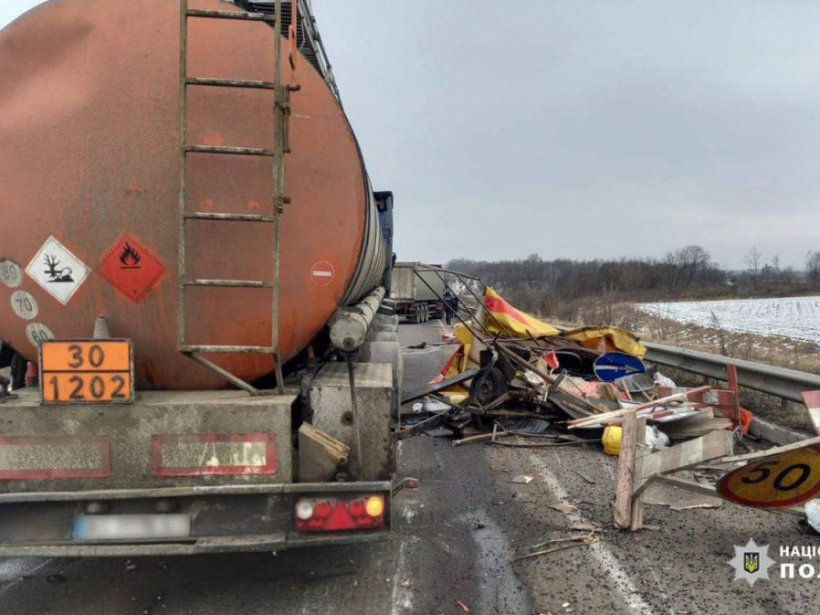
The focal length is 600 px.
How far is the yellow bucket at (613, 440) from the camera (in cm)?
616.0
